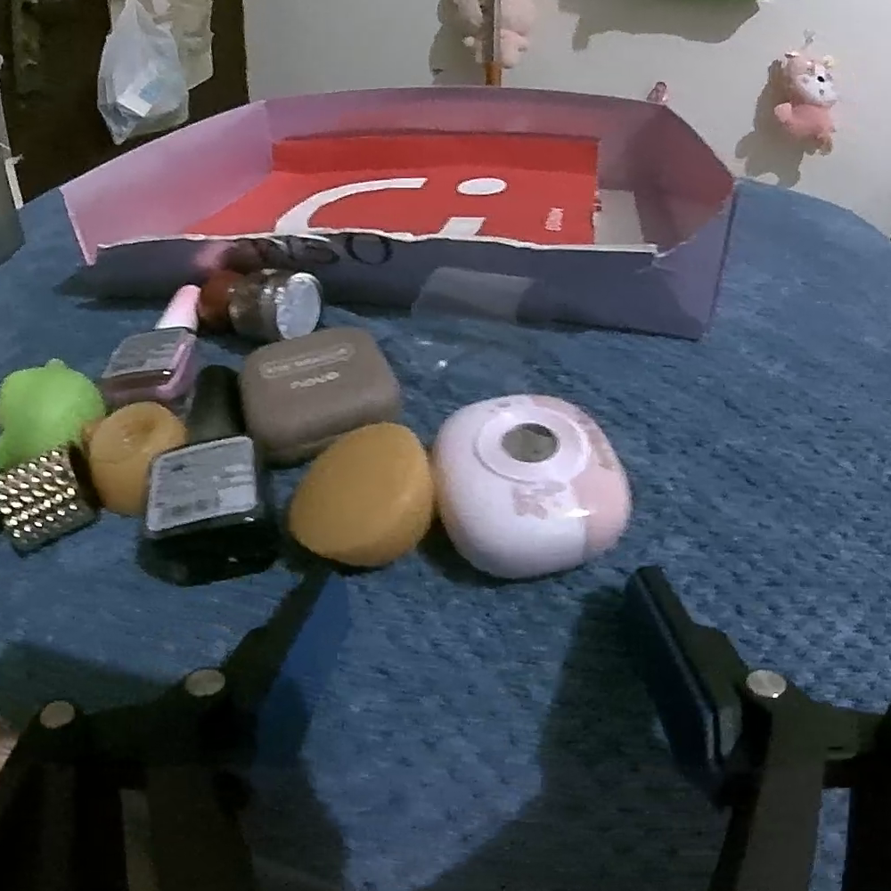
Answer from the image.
[request] Which is at a greater distance from the camera, the orange puck at pixel (363, 492) or the brown case at pixel (318, 394)?
[reply] The farther one is the brown case.
[request] Looking at the picture, what's the actual width of the pink round case at pixel (532, 483)? Report lengths in centimetres.
[reply] About 4.5cm across.
[request] Report the point-to-point distance between the pink round case at pixel (532, 483) and the gold studded cylinder at pixel (42, 501). Report lengths in centimetres.
[reply] About 14.0cm.
[request] What's the camera depth reading for the gold studded cylinder at pixel (42, 501)? Report lengths in centimetres.
[reply] Looks like 12.1cm.
